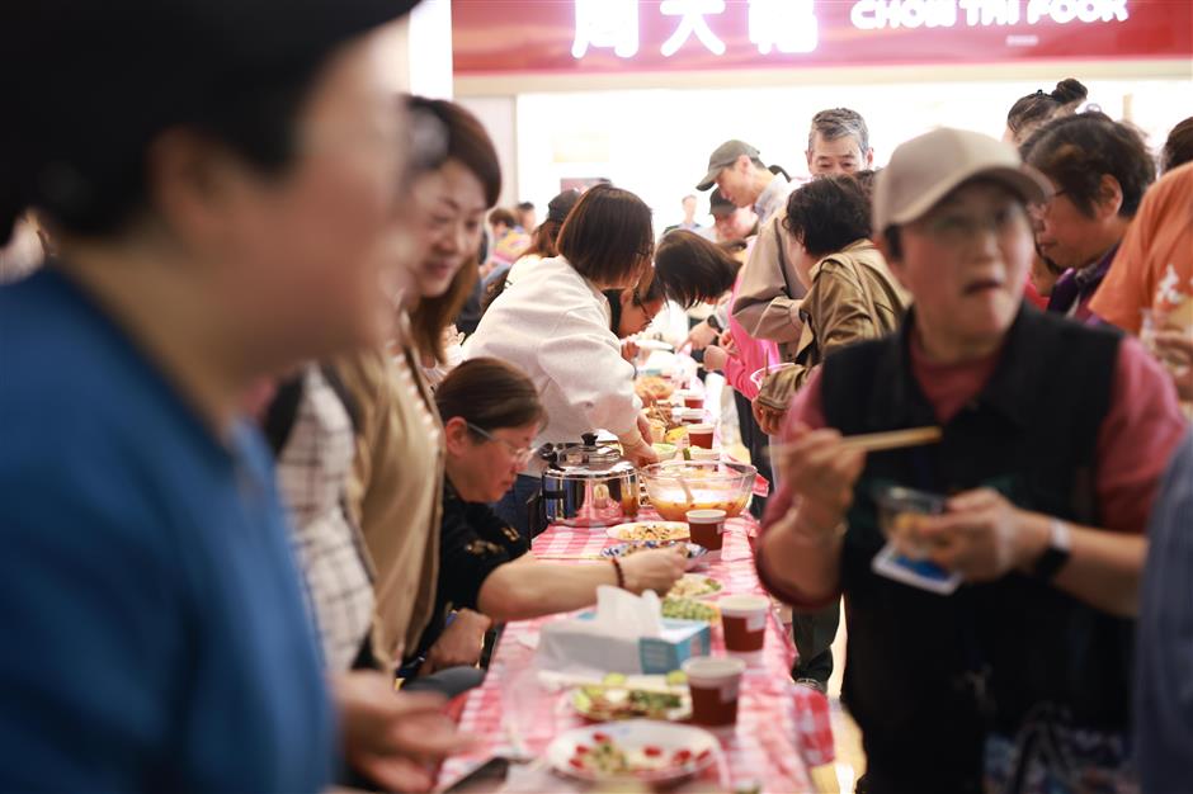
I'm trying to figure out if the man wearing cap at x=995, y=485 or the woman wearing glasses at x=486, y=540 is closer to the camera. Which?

man wearing cap

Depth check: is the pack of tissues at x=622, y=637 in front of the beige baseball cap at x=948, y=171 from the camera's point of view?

No.

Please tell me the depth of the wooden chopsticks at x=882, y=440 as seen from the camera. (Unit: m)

2.09

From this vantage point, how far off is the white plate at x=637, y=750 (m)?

2.31

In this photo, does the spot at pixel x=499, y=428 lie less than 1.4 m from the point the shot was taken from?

No.

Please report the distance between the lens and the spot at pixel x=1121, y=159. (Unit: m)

2.97

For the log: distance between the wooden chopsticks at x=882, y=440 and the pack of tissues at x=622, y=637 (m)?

0.69

